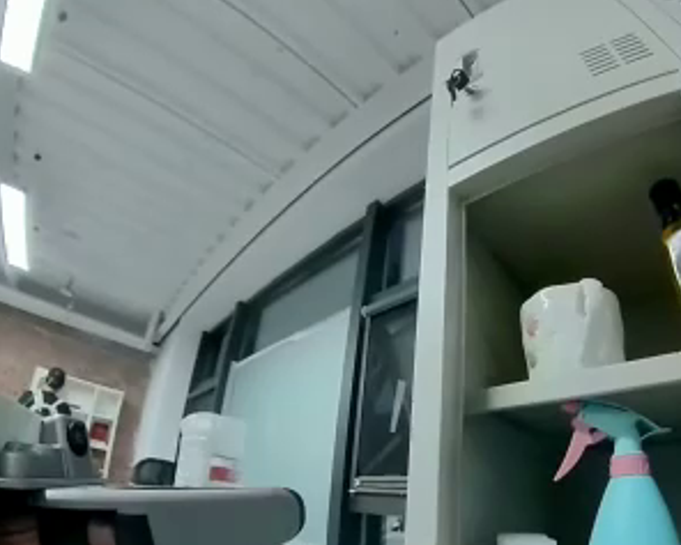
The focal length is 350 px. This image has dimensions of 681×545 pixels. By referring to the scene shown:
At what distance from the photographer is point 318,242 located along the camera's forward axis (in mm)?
2485

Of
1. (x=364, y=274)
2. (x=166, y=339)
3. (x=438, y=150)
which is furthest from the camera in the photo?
(x=166, y=339)

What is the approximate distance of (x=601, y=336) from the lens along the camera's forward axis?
0.222 m

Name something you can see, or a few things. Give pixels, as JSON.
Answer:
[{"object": "ribbed ceiling", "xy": [258, 58]}]

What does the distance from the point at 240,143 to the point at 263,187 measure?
1.180 feet

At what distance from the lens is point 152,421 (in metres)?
3.246

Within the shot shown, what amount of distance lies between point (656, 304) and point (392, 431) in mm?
1146

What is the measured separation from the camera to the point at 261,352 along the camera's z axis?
2580mm

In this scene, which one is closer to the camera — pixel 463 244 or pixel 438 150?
pixel 463 244

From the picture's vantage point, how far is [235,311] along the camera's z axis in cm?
322.5

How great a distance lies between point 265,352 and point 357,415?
1308 millimetres

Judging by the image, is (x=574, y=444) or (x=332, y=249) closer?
(x=574, y=444)

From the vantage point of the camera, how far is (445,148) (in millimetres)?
421

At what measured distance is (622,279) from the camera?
400 mm

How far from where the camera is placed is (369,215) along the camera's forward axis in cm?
205.9

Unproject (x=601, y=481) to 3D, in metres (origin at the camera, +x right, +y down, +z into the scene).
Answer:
(0.398, 0.301, 0.365)

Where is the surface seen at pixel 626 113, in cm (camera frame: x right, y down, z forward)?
(23.4, -16.1, 24.8)

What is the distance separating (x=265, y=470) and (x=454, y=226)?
1980 mm
